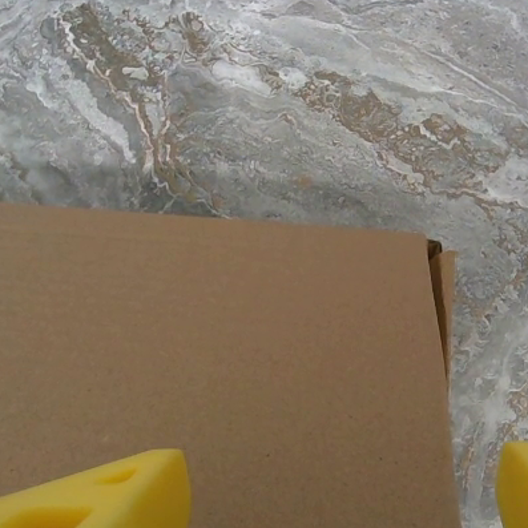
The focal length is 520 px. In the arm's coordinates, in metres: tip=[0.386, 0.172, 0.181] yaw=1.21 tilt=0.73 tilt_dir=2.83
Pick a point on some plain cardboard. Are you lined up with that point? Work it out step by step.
Plain cardboard: pixel (277, 355)
Spot straight below the gripper: (356, 443)
Offset right in the image ≈ -0.022 m
Offset up in the image ≈ 0.029 m
Image right, in the arm's axes = (cos(yaw), sin(yaw)) = (cos(1.21), sin(1.21)) = (0.353, 0.936)
Image up, in the arm's axes = (-sin(yaw), cos(yaw)) = (-0.936, 0.353)
Move = offset right * image right + offset up * image up = -0.022 * (0.353, 0.936) + 0.029 * (-0.936, 0.353) = (-0.035, -0.010) m
Target = tip + move = (0.386, 0.172) + (-0.035, -0.010) = (0.351, 0.162) m
Length of the move = sqrt((-0.035)^2 + (-0.010)^2) = 0.036 m
Lined up (within 0.02 m)? 0.036 >= 0.02, so no
